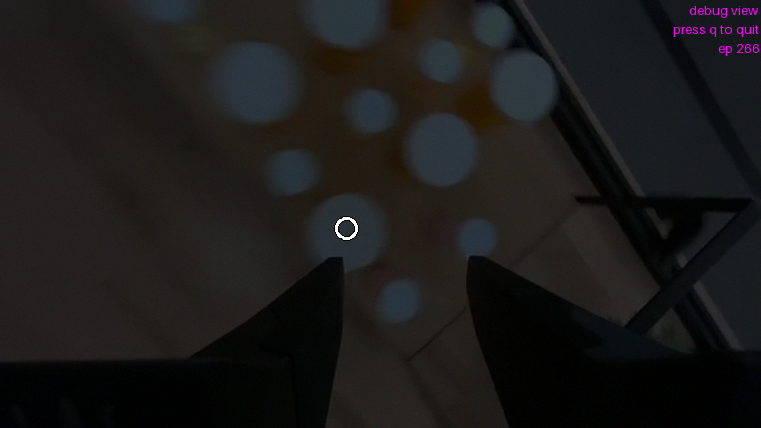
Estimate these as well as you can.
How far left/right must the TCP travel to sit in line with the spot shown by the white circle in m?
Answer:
Left by 0.030 metres
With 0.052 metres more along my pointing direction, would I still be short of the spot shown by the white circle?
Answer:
Yes
